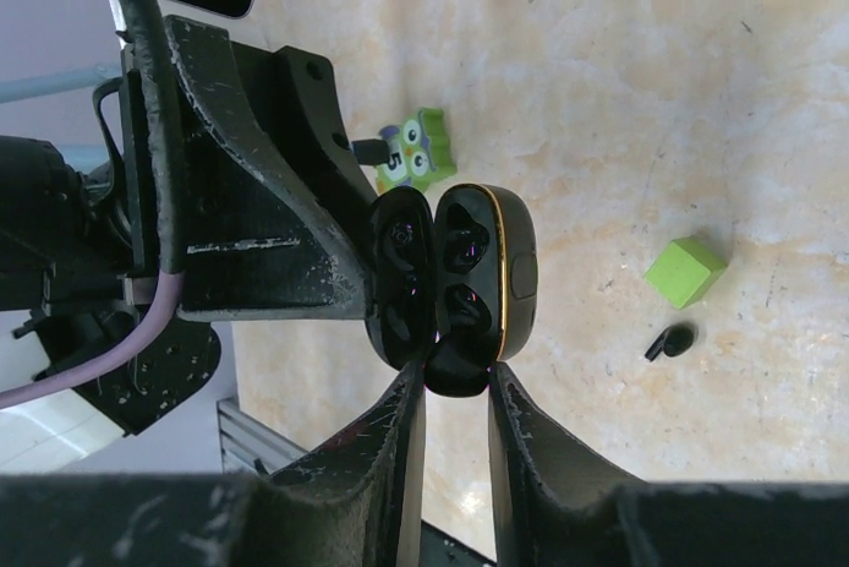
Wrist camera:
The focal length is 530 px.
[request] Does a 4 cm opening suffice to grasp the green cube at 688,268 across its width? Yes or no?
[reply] yes
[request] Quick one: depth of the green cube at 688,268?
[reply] roughly 255 mm
